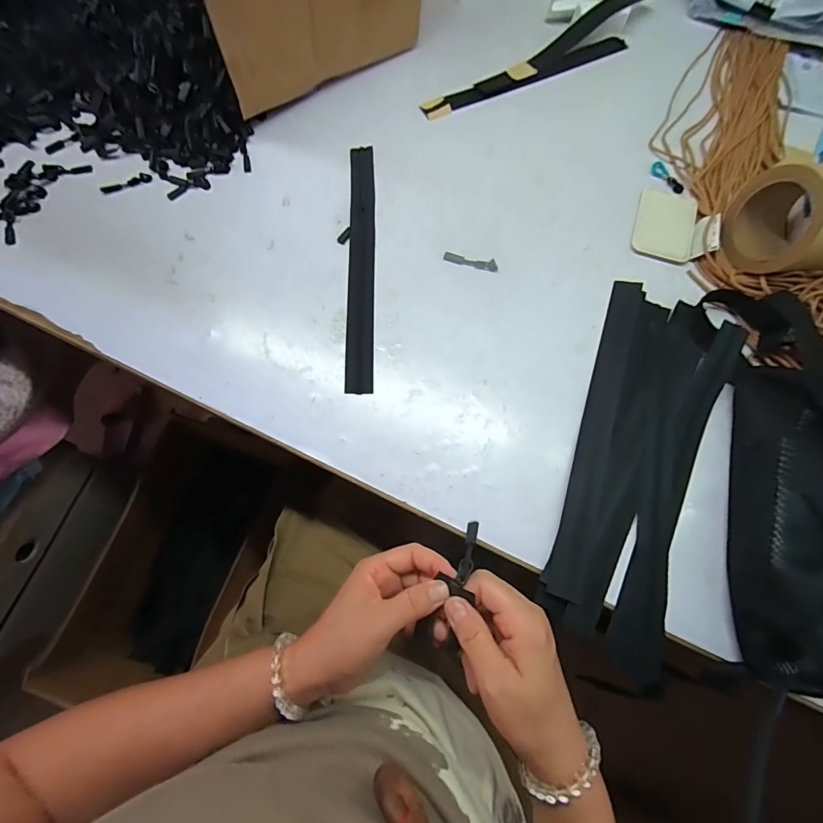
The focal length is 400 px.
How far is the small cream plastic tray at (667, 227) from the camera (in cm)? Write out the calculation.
Edges: (671, 193), (658, 259)
Real span ≈ 8.4 cm
Span in the image = √((671 − 658)² + (259 − 193)²) = 67 px
Distance from the camera = focal length × real span ÷ span in the image = 400 × 8.4 ÷ 67 = 50.1 cm
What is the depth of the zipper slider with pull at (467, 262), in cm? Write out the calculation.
Edges: (443, 255), (497, 266)
Real span ≈ 6.6 cm
Span in the image = √((497 − 443)² + (266 − 255)²) = 55 px
Distance from the camera = focal length × real span ÷ span in the image = 400 × 6.6 ÷ 55 = 48.0 cm
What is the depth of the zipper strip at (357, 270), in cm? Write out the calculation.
Edges: (356, 148), (356, 394)
Real span ≈ 29.7 cm
Span in the image = 394 − 148 = 246 px
Distance from the camera = focal length × real span ÷ span in the image = 400 × 29.7 ÷ 246 = 48.3 cm
